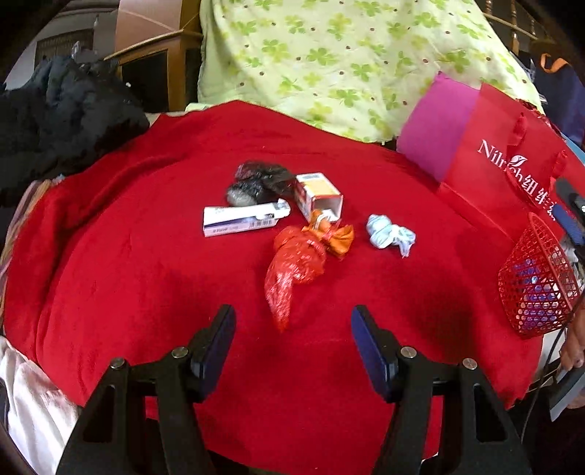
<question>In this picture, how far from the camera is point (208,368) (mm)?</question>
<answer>roughly 72 millimetres</answer>
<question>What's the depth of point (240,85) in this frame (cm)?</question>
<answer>roughly 78.6 centimetres</answer>
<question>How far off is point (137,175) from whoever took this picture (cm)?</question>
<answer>roughly 39.7 centimetres</answer>
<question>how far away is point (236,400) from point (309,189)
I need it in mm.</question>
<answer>roughly 284 millimetres</answer>
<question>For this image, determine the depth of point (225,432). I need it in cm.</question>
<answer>roughly 14.3 centimetres</answer>
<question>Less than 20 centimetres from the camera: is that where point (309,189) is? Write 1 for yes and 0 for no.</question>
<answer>0</answer>
